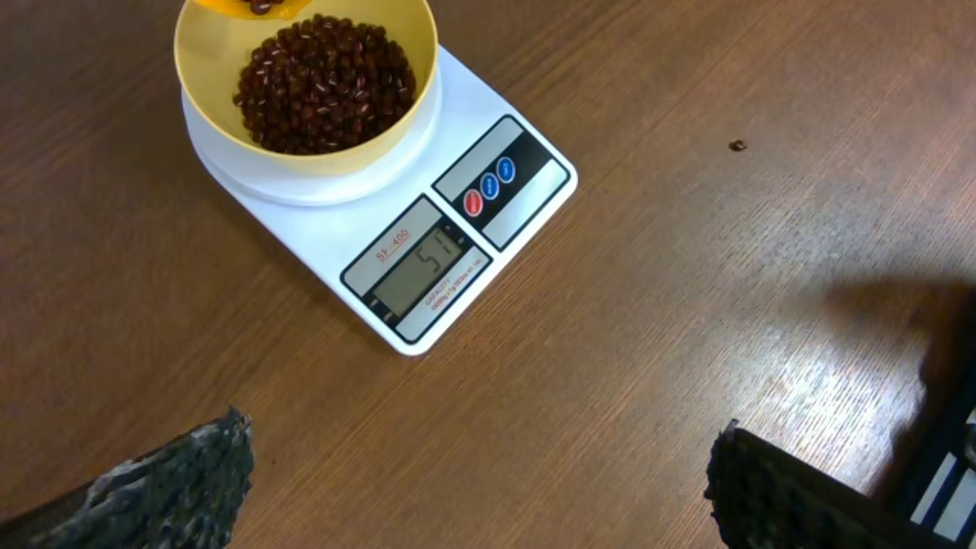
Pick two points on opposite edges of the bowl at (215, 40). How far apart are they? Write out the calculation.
Physical span ≈ 11.3 cm
Opposite edges: (183, 87), (429, 87)
Apparent span = 429 - 183 = 246 px
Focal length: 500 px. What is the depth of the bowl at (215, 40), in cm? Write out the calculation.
Distance from the camera = focal length × physical span / apparent span = 500 × 11.3 / 246 = 23.0 cm
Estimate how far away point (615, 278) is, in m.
0.308
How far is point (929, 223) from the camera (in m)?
0.341
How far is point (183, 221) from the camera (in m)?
0.290
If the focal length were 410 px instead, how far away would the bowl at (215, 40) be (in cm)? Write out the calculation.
Distance from the camera = focal length × physical span / apparent span = 410 × 11.3 / 246 = 18.8 cm
